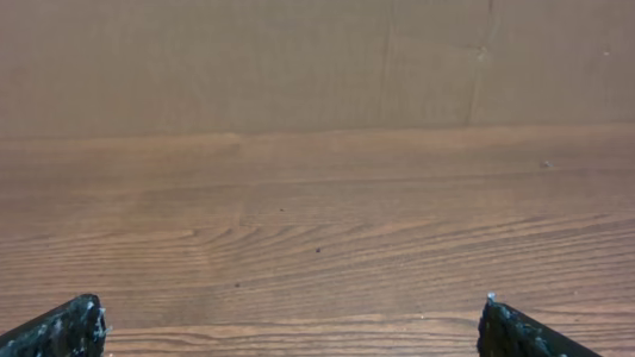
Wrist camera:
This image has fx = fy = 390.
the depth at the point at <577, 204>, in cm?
about 44.6 centimeters
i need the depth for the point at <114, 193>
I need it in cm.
about 45.5 centimeters
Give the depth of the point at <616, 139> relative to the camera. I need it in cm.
about 59.9 centimeters
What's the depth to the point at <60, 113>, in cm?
about 57.9 centimeters
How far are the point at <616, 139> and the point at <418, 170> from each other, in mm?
about 334 millimeters
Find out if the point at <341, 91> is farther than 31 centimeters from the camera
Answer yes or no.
yes
